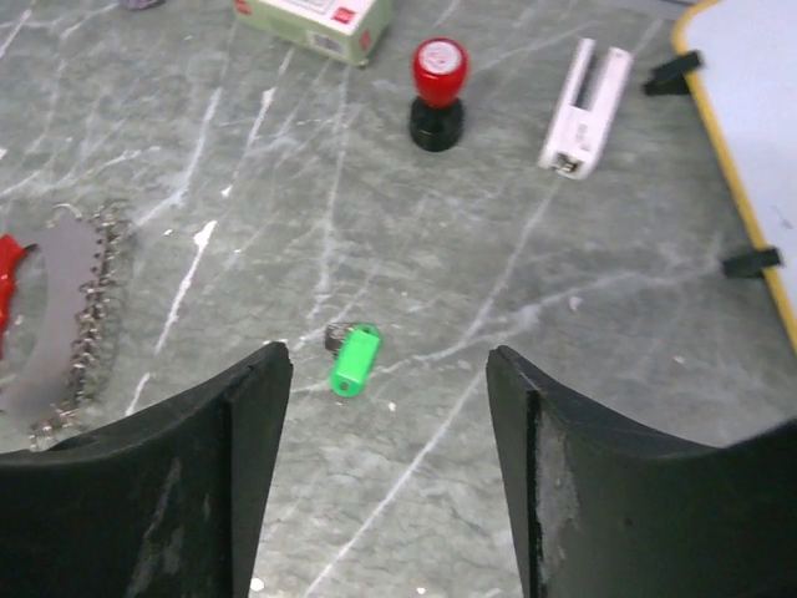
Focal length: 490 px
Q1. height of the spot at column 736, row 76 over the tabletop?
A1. 4.1 cm.

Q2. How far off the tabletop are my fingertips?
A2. 17.3 cm.

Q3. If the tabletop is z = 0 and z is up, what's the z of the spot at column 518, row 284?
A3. 0.0 cm.

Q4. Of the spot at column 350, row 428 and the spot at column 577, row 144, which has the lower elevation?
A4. The spot at column 350, row 428.

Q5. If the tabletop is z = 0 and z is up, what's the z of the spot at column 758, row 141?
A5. 3.8 cm.

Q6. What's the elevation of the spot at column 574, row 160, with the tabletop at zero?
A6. 2.4 cm.

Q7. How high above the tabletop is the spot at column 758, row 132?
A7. 3.9 cm.

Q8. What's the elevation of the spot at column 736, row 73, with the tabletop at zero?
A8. 4.2 cm.

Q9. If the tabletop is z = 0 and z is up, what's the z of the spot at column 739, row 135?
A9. 3.4 cm.

